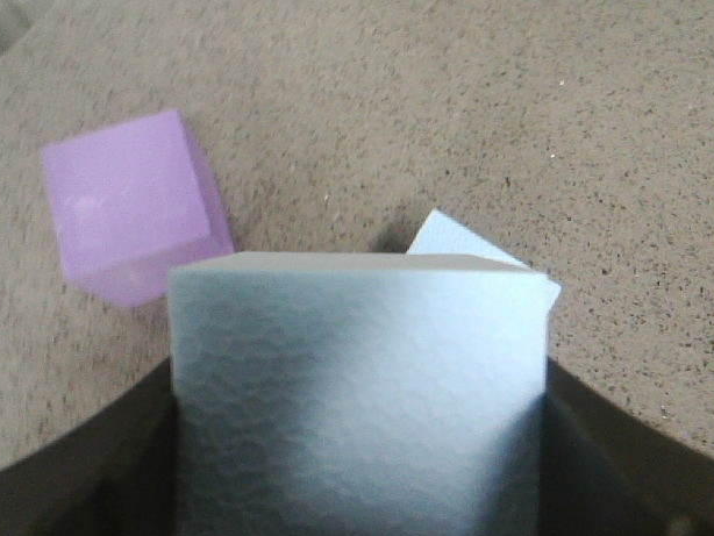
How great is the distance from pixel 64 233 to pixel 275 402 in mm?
177

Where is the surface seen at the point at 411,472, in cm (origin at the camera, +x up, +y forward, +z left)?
(-3.2, 9.1, -0.8)

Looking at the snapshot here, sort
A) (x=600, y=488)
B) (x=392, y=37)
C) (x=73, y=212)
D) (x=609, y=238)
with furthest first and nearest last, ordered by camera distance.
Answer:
(x=392, y=37) → (x=609, y=238) → (x=73, y=212) → (x=600, y=488)

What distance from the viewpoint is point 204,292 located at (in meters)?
0.09

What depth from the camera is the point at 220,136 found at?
1.008 feet

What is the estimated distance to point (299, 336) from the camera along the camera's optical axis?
3.52 inches

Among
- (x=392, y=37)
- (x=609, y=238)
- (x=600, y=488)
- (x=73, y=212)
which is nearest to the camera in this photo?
(x=600, y=488)

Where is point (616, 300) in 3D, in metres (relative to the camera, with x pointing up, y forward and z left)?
(-0.016, 0.286, -0.129)

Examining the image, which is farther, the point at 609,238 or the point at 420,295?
the point at 609,238

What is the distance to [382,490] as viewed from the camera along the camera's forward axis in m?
0.09

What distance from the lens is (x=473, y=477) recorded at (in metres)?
0.09

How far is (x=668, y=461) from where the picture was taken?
0.07 meters

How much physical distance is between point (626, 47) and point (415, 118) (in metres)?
0.13

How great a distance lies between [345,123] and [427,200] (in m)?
0.06

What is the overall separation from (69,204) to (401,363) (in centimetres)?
19.3

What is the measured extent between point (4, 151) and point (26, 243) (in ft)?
0.18

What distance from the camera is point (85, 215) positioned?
23.1 centimetres

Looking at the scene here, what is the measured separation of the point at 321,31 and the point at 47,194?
17.4 centimetres

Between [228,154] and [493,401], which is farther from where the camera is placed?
[228,154]

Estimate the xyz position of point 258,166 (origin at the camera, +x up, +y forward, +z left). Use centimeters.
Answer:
(5.4, 30.3, 5.3)

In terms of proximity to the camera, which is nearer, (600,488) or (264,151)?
(600,488)

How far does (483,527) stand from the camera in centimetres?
9.3

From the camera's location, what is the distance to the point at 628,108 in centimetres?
31.4
